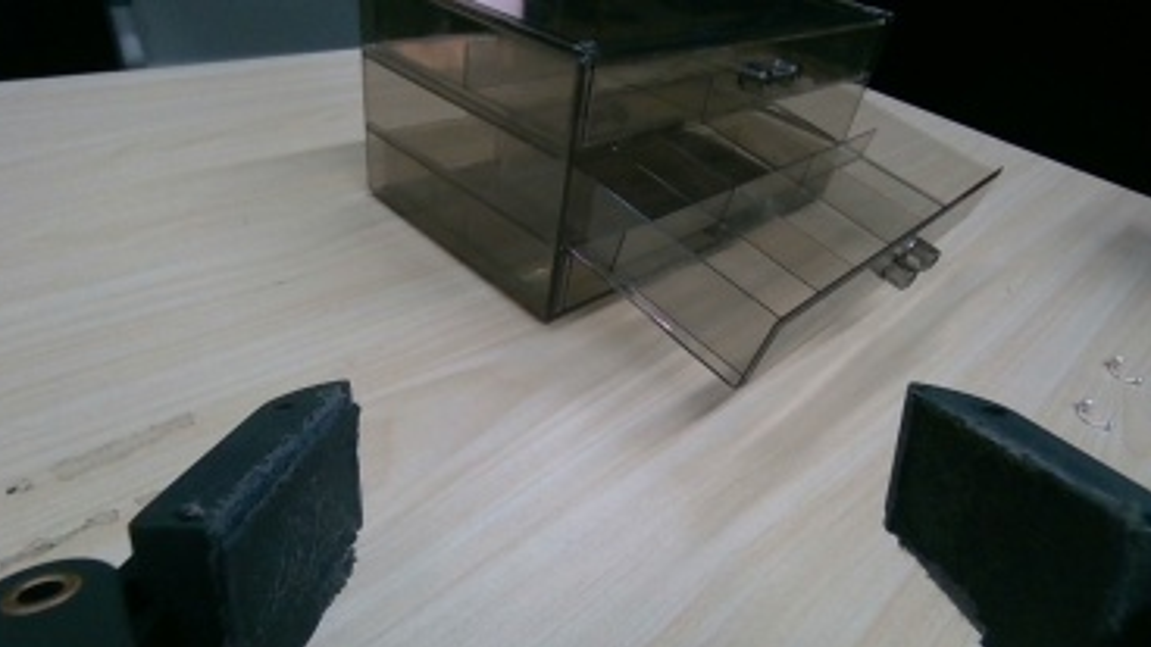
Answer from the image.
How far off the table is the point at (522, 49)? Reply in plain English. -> It's 98 mm up.
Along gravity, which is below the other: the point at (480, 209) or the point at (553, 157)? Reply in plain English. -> The point at (480, 209) is lower.
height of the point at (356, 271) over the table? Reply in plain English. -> It's 0 mm up.
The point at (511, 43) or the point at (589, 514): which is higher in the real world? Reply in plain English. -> It's the point at (511, 43).
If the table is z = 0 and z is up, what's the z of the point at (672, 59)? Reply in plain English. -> Its height is 100 mm.
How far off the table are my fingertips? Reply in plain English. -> I'd estimate 95 mm.
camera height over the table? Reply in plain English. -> The camera is at 174 mm.
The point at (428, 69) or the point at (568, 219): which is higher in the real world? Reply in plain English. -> It's the point at (428, 69).
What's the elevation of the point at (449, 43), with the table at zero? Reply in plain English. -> It's 87 mm up.
